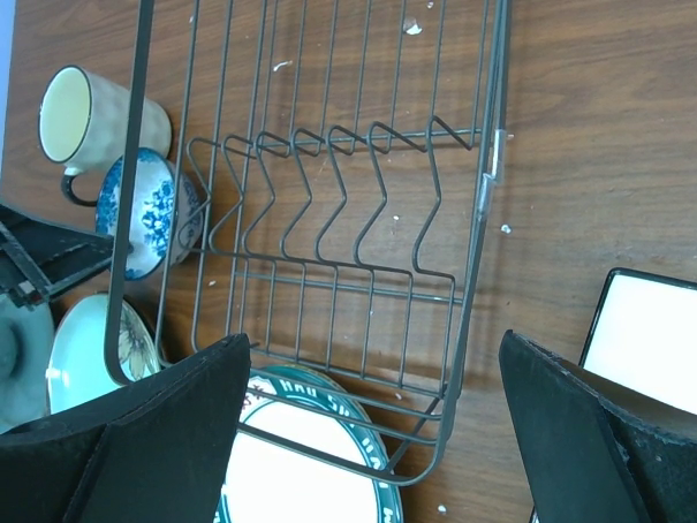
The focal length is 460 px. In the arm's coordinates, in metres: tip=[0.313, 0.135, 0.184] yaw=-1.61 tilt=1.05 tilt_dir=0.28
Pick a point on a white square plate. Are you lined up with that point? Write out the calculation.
White square plate: pixel (680, 333)
Going straight down, the gripper lands at: (503, 331)
Offset right in the image ≈ 0.095 m
Offset up in the image ≈ 0.000 m
Image right, in the arm's axes = (cos(yaw), sin(yaw)) = (cos(-1.61), sin(-1.61)) = (-0.039, -0.999)
Image up, in the arm's axes = (-sin(yaw), cos(yaw)) = (0.999, -0.039)
Move = offset right × image right + offset up × image up = 0.095 × (-0.039, -0.999) + 0.000 × (0.999, -0.039) = (-0.004, -0.095) m
Target = tip + move = (0.313, 0.135) + (-0.004, -0.095) = (0.309, 0.040) m
Length of the move = √((-0.004)² + (-0.095)²) = 0.095 m
Lined up (within 0.02 m)? 0.095 ≥ 0.02, so no
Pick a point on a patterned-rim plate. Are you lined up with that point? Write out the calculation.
Patterned-rim plate: pixel (312, 483)
Going straight down, the gripper lands at: (503, 331)
Offset right in the image ≈ -0.143 m
Offset up in the image ≈ -0.116 m
Image right, in the arm's axes = (cos(yaw), sin(yaw)) = (cos(-1.61), sin(-1.61)) = (-0.039, -0.999)
Image up, in the arm's axes = (-sin(yaw), cos(yaw)) = (0.999, -0.039)
Move = offset right × image right + offset up × image up = -0.143 × (-0.039, -0.999) + (-0.116) × (0.999, -0.039) = (-0.110, 0.147) m
Target = tip + move = (0.313, 0.135) + (-0.110, 0.147) = (0.203, 0.282) m
Length of the move = √((-0.110)² + 0.147²) = 0.184 m
Lined up (within 0.02 m)? 0.184 ≥ 0.02, so no
